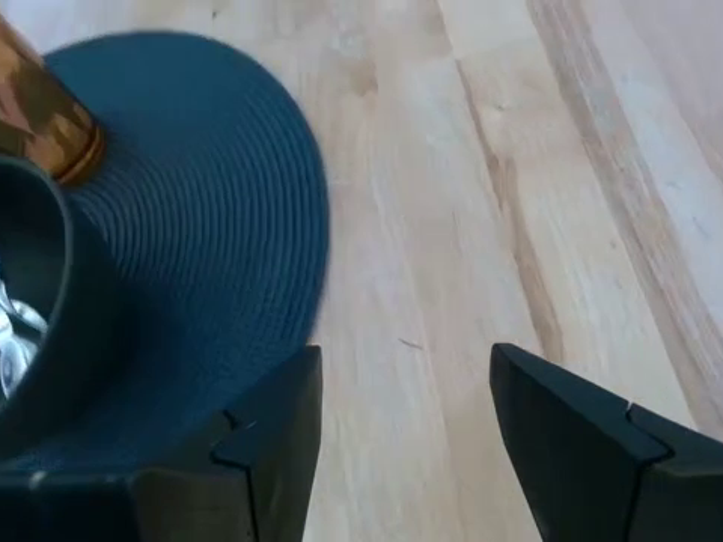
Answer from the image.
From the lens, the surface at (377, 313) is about 22.8 centimeters away.
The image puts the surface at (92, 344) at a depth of 20.2 centimeters.
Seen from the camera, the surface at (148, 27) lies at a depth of 35.7 centimeters.
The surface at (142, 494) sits 3.5 centimeters from the camera.
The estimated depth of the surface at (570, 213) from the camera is 22.4 centimeters.
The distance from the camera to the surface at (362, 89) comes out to 28.4 centimeters.
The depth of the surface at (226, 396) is 22.9 centimeters.
